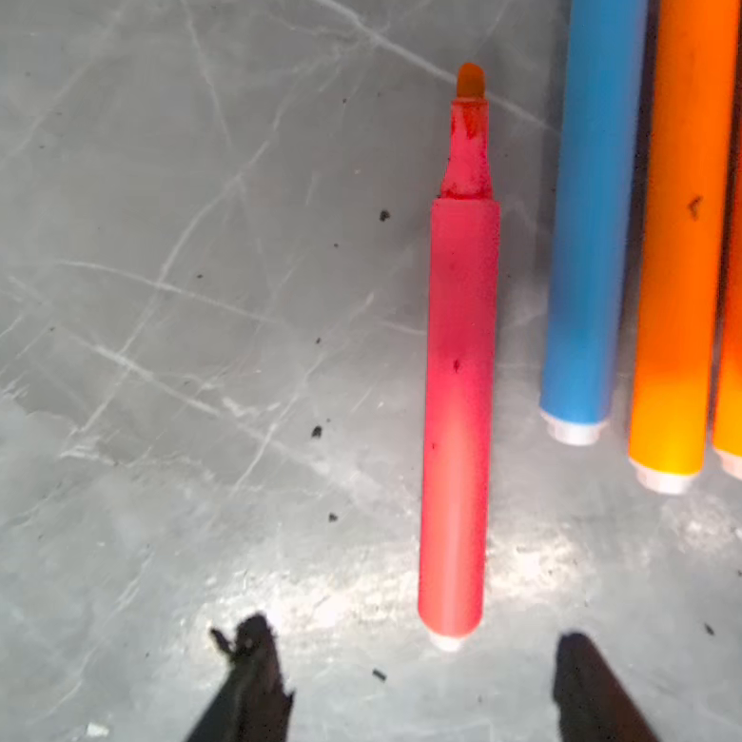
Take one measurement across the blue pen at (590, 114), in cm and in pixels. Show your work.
Actual size ≈ 1.4 cm
Opposite edges: (563, 112), (637, 118)
Size in pixels = √((637 − 563)² + (118 − 112)²) = 74 px
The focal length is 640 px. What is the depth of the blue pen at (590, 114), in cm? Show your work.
Depth = focal length × actual size ÷ size in pixels = 640 × 1.4 ÷ 74 = 12.1 cm
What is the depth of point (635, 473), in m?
0.15
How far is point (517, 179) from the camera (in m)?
0.14
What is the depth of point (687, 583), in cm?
15.4
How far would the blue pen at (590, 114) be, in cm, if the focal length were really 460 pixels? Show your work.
Depth = focal length × actual size ÷ size in pixels = 460 × 1.4 ÷ 74 = 8.7 cm
